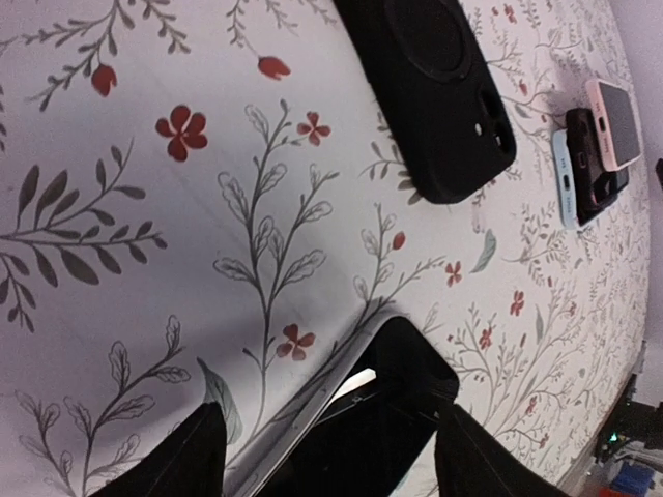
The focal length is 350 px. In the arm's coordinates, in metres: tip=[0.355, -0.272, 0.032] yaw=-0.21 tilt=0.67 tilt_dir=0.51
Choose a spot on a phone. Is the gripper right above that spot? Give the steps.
Phone: pixel (608, 98)
Spot straight below the gripper: (288, 387)
Offset right in the image ~ 0.252 m
Offset up in the image ~ 0.165 m
Image right, in the arm's axes = (cos(yaw), sin(yaw)) = (cos(-0.21), sin(-0.21)) = (0.978, -0.208)
Image up, in the arm's axes = (-sin(yaw), cos(yaw)) = (0.208, 0.978)
Move = offset right * image right + offset up * image up = 0.252 * (0.978, -0.208) + 0.165 * (0.208, 0.978) = (0.281, 0.109) m
New position = tip + move = (0.355, -0.272) + (0.281, 0.109) = (0.636, -0.163) m
Length of the move = sqrt(0.281**2 + 0.109**2) = 0.301 m
Lined up (within 0.02 m)? 0.301 >= 0.02, so no
